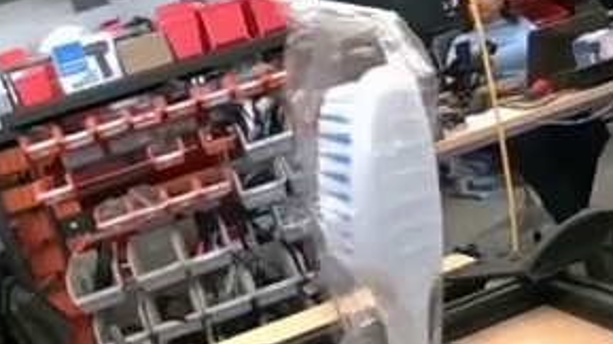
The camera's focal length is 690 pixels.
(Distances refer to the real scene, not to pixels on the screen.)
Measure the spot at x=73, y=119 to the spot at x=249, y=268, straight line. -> 0.67 m
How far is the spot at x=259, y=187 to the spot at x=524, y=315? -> 1.57 m
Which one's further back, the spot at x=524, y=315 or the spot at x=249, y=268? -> the spot at x=249, y=268
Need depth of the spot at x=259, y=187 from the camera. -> 2.01 m
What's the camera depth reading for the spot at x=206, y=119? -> 2.04 m
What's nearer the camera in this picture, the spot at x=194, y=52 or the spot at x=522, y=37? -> the spot at x=194, y=52
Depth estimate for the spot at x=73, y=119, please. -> 2.00 m
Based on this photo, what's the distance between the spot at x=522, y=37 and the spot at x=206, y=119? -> 1.29 m
